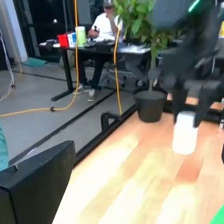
foreground pick, the table at pixel [154, 187] vs the spot at pixel [31, 71]: the table at pixel [154, 187]
Euclidean the table at pixel [154, 187]–the spot at pixel [132, 178]: 0.2 ft
greater camera distance (the spot at pixel [90, 102], the spot at pixel [132, 178]): the spot at pixel [90, 102]
the spot at pixel [31, 71] ↔ the spot at pixel [185, 58] distance: 15.3 ft
the spot at pixel [13, 82] depth: 12.8 ft
depth to the spot at pixel [85, 55]: 9.0 ft
the spot at pixel [185, 58]/the spot at pixel [176, 122] farther from lens: the spot at pixel [176, 122]
